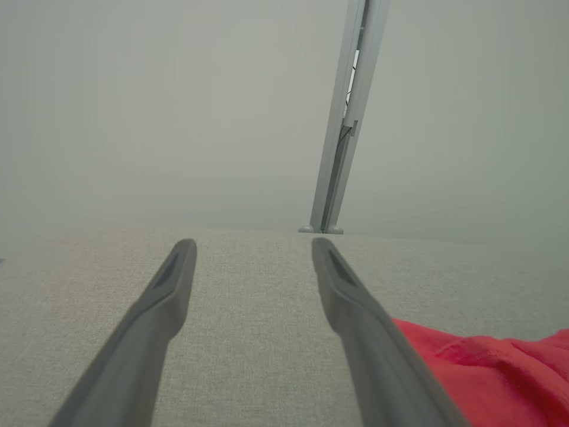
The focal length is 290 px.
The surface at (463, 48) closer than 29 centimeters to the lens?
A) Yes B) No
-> B
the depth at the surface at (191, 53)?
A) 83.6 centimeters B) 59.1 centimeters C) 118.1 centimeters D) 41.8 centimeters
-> B
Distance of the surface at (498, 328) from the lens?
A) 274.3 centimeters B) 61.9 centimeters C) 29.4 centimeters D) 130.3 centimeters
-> C
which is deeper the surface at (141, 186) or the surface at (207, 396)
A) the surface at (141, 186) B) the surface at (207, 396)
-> A
